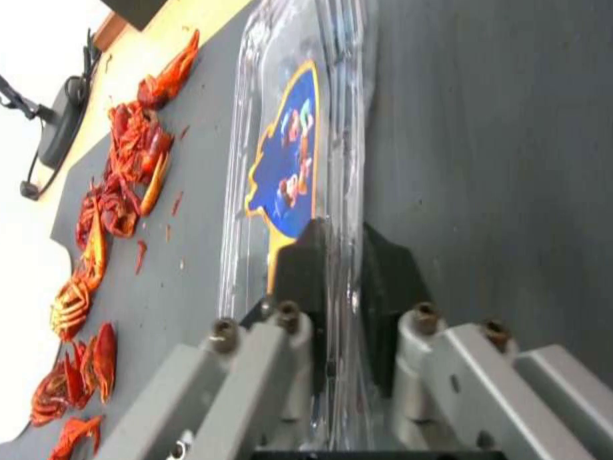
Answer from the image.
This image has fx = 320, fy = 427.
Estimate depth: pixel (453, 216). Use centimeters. approximately 14.1 centimeters
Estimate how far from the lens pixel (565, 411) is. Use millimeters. approximately 68 millimeters
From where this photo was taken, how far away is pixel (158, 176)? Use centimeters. approximately 31.3 centimeters
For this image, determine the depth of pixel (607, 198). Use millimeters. approximately 110 millimeters
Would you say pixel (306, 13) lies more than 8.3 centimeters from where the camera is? yes
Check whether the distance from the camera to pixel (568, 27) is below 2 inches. no
